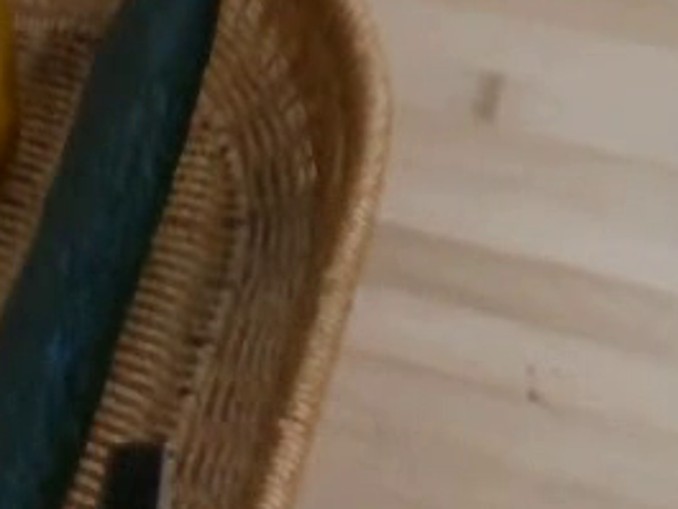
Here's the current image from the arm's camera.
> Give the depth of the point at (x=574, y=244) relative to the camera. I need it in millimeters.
525 mm.
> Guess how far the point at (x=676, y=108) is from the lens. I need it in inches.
I'd estimate 21.6 in.
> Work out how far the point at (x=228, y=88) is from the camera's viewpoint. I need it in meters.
About 0.537 m.
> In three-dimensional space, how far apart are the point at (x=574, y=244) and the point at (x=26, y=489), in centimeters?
Approximately 20.2 cm.
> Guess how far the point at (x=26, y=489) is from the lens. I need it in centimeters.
It's about 43.3 cm away.
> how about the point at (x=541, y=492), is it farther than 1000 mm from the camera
No.
